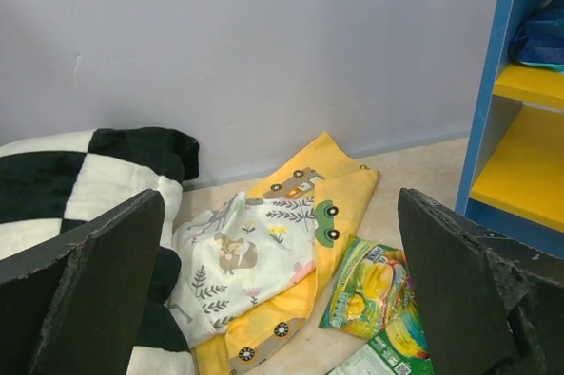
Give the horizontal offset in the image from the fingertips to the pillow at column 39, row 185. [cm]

left: 27

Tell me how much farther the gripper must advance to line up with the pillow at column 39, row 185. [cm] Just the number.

18

